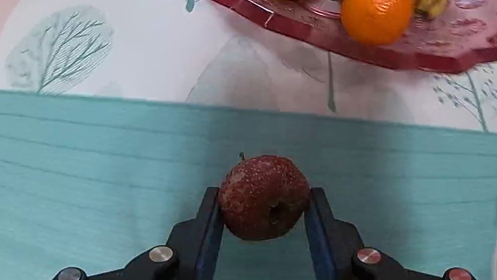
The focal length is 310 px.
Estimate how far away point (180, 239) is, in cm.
8.7
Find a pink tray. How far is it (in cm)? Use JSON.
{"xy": [452, 60], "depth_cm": 11.9}
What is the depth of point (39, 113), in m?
0.169
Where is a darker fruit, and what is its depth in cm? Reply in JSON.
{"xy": [264, 198], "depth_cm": 10.1}
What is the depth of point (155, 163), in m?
0.163
